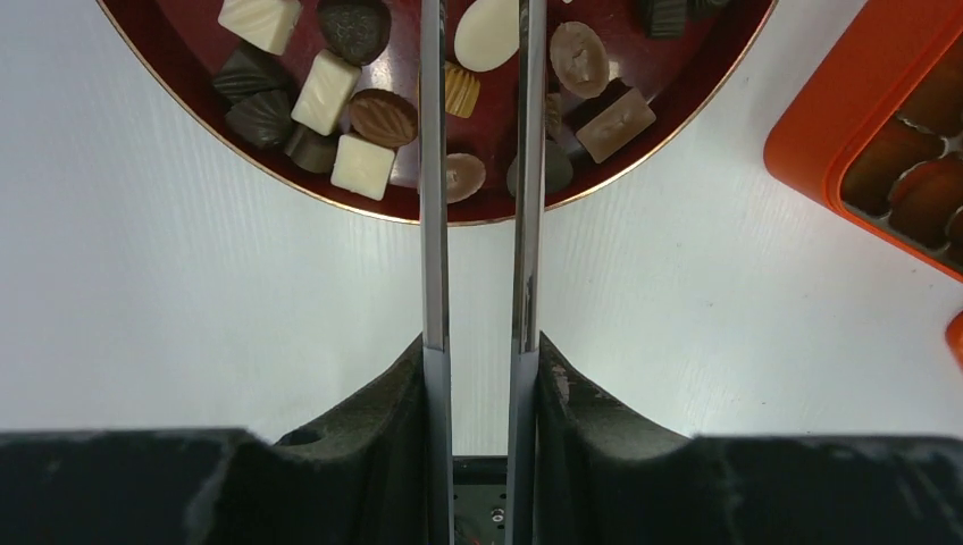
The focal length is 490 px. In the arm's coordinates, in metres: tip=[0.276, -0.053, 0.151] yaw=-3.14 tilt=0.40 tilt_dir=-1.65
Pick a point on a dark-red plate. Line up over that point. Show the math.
Dark-red plate: at (677, 68)
Where the gripper would land: (476, 203)
Error right in the image ≈ 0.100 m
Error up in the image ≈ 0.064 m
Image right, in the arm's axes = (cos(yaw), sin(yaw)) = (cos(-3.14), sin(-3.14)) = (-1.000, -0.002)
Image up, in the arm's axes = (-sin(yaw), cos(yaw)) = (0.002, -1.000)
Move = error right * image right + error up * image up = 0.100 * (-1.000, -0.002) + 0.064 * (0.002, -1.000) = (-0.100, -0.064) m
Target = tip + move = (0.276, -0.053) + (-0.100, -0.064) = (0.176, -0.117) m
Distance to move = sqrt((-0.100)^2 + (-0.064)^2) = 0.119 m
Lined up already (within 0.02 m)? 0.119 >= 0.02, so no
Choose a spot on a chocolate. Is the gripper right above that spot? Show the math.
Chocolate: at (383, 114)
Where the gripper would land: (476, 203)
Error right in the image ≈ -0.044 m
Error up in the image ≈ 0.046 m
Image right, in the arm's axes = (cos(yaw), sin(yaw)) = (cos(-3.14), sin(-3.14)) = (-1.000, -0.002)
Image up, in the arm's axes = (-sin(yaw), cos(yaw)) = (0.002, -1.000)
Move = error right * image right + error up * image up = -0.044 * (-1.000, -0.002) + 0.046 * (0.002, -1.000) = (0.044, -0.046) m
Target = tip + move = (0.276, -0.053) + (0.044, -0.046) = (0.320, -0.099) m
Distance to move = sqrt(0.044^2 + (-0.046)^2) = 0.064 m
Lined up (within 0.02 m)? 0.064 >= 0.02, so no
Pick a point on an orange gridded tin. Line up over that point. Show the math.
Orange gridded tin: at (864, 139)
Where the gripper would land: (476, 203)
Error right in the image ≈ 0.170 m
Error up in the image ≈ 0.040 m
Image right, in the arm's axes = (cos(yaw), sin(yaw)) = (cos(-3.14), sin(-3.14)) = (-1.000, -0.002)
Image up, in the arm's axes = (-sin(yaw), cos(yaw)) = (0.002, -1.000)
Move = error right * image right + error up * image up = 0.170 * (-1.000, -0.002) + 0.040 * (0.002, -1.000) = (-0.170, -0.040) m
Target = tip + move = (0.276, -0.053) + (-0.170, -0.040) = (0.106, -0.093) m
Distance to move = sqrt((-0.170)^2 + (-0.040)^2) = 0.175 m
Lined up already (within 0.02 m)? 0.175 >= 0.02, so no
